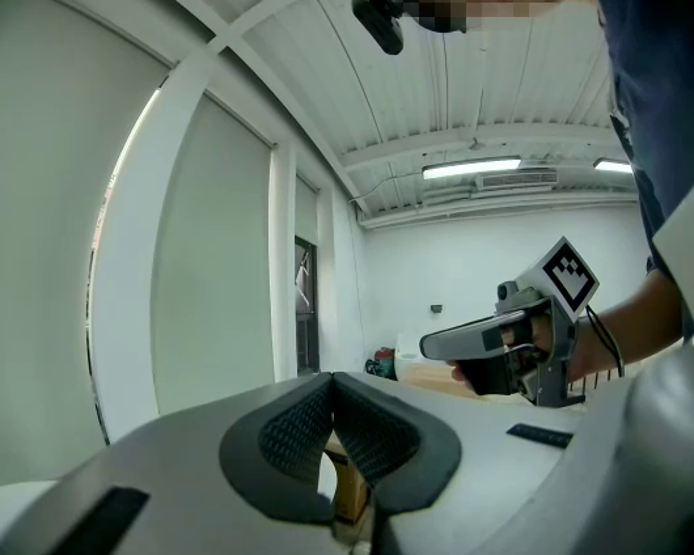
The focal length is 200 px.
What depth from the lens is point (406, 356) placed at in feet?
8.477

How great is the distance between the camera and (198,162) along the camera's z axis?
0.826m

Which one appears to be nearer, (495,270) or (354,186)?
(354,186)

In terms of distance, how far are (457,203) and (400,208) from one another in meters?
1.060

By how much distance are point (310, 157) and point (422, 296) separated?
2590 millimetres

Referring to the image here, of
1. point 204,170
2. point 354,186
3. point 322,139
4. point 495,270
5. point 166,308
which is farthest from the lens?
point 495,270

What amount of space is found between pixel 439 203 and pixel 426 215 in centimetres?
27.9

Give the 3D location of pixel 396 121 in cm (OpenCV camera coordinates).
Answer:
(51.0, -153.5, 164.0)

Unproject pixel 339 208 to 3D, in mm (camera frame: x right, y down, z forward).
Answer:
(-82, -859, 2390)

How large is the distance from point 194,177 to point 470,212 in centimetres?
366.6

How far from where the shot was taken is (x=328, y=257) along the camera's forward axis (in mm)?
2101

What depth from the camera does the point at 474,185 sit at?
2661 millimetres

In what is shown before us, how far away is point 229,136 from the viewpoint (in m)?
1.026

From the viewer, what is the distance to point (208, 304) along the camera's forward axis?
887mm

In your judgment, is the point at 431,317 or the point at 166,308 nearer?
the point at 166,308

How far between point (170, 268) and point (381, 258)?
3073 millimetres

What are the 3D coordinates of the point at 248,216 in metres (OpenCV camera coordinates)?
(-0.658, -0.414, 1.198)

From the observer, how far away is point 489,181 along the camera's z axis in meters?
2.392

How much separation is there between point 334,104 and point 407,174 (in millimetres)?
1444

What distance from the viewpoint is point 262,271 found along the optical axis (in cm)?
130.7

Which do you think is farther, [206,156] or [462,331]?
[206,156]

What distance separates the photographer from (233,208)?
3.549ft

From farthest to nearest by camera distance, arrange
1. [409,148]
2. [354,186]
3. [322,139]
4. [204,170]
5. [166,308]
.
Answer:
[354,186] → [409,148] → [322,139] → [204,170] → [166,308]
